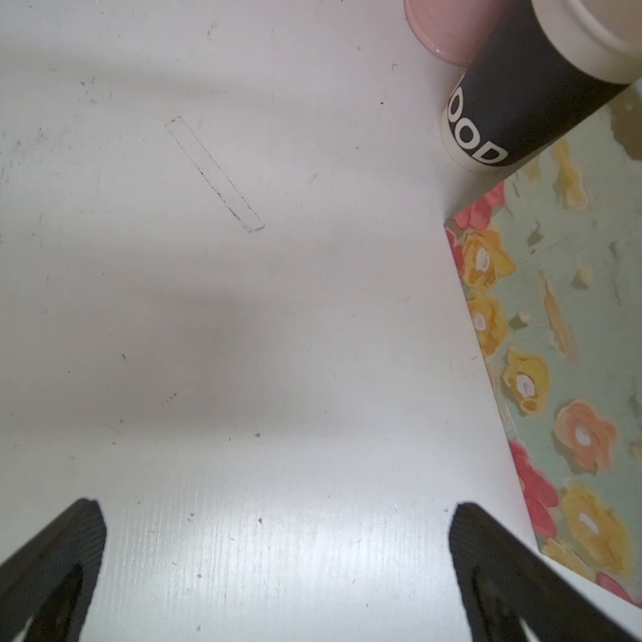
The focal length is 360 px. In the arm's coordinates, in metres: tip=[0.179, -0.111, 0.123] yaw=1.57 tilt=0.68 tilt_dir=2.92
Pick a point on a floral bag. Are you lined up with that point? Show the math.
Floral bag: pixel (627, 361)
Going straight down, the gripper lands at: (239, 456)
Offset right in the picture ≈ 0.161 m
Offset up in the picture ≈ 0.045 m
Picture right, in the arm's axes = (cos(yaw), sin(yaw)) = (cos(1.57), sin(1.57)) = (0.001, 1.000)
Picture up, in the arm's axes = (-sin(yaw), cos(yaw)) = (-1.000, 0.001)
Move = offset right · picture right + offset up · picture up = 0.161 · (0.001, 1.000) + 0.045 · (-1.000, 0.001) = (-0.045, 0.161) m
Target = tip + move = (0.179, -0.111) + (-0.045, 0.161) = (0.134, 0.050) m
Length of the move = √((-0.045)² + 0.161²) = 0.167 m
Lined up (within 0.02 m)? 0.167 ≥ 0.02, so no
